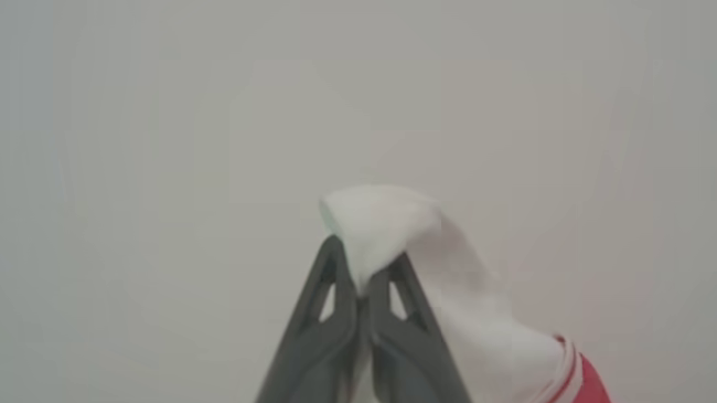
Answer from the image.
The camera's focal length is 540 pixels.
- extra depth of the point at (x=580, y=192) over the point at (x=27, y=328) (millimetres): 39
- the point at (x=321, y=21) camera depth (millimetres): 241
- sensor-to-point at (x=177, y=256) distance (millimetres): 222
